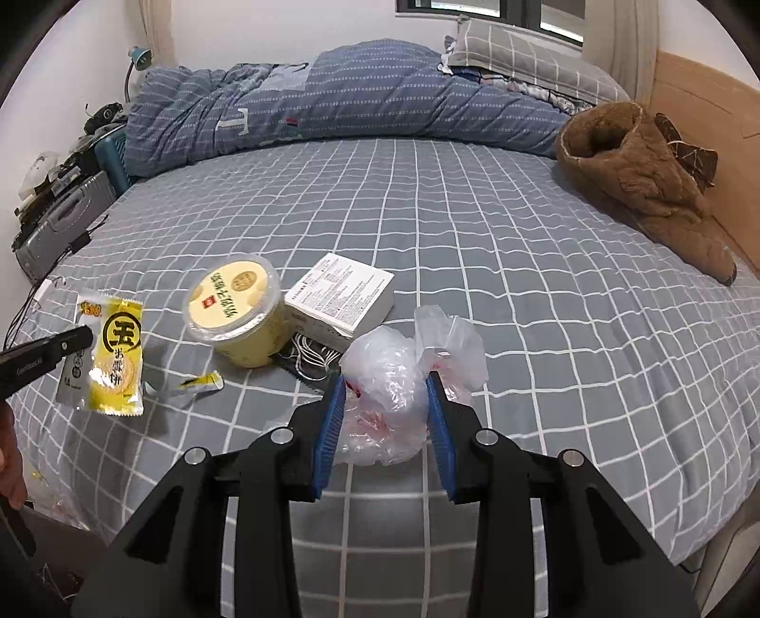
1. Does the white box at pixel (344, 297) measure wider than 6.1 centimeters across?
yes
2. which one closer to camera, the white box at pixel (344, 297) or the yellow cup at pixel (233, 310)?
the yellow cup
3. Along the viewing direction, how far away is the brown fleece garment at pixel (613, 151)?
around 38.3 centimeters
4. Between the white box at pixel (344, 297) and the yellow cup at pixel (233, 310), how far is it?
around 8.7 centimeters
